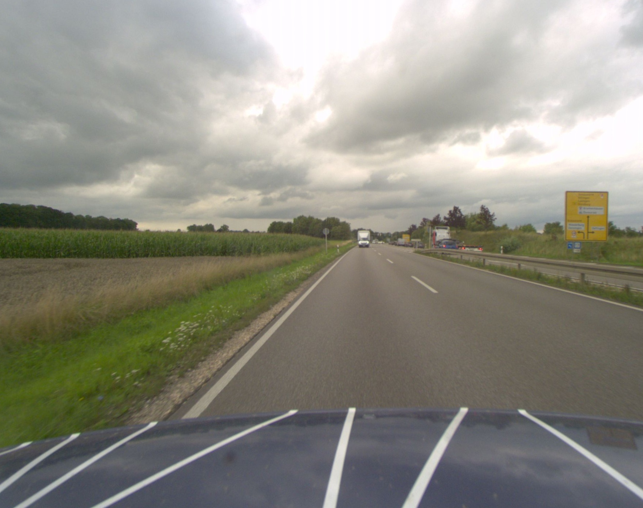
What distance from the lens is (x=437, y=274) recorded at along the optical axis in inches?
581

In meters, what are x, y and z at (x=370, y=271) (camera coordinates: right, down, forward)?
(2.53, 0.88, 16.35)

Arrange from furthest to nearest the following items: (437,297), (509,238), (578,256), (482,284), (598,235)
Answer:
(509,238), (578,256), (598,235), (482,284), (437,297)

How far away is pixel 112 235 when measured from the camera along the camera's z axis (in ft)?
104

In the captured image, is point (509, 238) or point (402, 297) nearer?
point (402, 297)

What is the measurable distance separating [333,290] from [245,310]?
11.8ft

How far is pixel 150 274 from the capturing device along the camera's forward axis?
44.8ft

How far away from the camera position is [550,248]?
33770mm

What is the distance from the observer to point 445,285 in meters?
11.1

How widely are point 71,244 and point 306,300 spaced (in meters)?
24.5

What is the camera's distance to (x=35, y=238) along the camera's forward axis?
2758 centimetres

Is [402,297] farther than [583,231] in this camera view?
No

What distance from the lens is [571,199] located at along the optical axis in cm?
2613

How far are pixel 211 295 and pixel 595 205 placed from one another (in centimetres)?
3124

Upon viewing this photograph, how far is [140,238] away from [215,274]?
59.1ft

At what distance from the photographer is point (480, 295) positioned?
9114mm

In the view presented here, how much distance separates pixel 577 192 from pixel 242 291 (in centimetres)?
2903

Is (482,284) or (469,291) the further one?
(482,284)

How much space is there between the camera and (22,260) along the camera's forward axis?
76.5 ft

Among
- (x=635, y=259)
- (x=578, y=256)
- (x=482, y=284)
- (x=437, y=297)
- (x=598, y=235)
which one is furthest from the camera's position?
(x=578, y=256)

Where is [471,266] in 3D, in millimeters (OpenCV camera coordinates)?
(8940, 736, 18815)

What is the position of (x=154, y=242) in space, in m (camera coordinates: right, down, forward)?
(-12.59, -0.97, 26.73)

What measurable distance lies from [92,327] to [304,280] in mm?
7439
